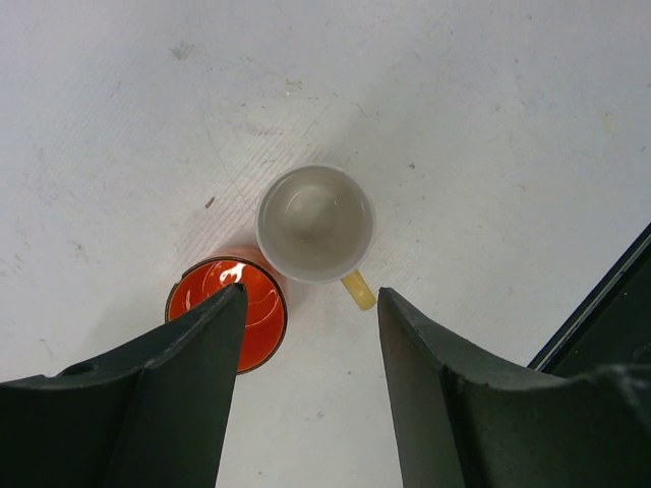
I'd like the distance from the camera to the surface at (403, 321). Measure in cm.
10.5 centimeters
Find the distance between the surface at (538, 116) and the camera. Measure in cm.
36.3 centimeters
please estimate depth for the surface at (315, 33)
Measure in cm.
34.0 centimeters
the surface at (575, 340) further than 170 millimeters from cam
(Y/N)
Y
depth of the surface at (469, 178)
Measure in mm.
368 millimeters
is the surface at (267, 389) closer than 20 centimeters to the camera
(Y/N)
N
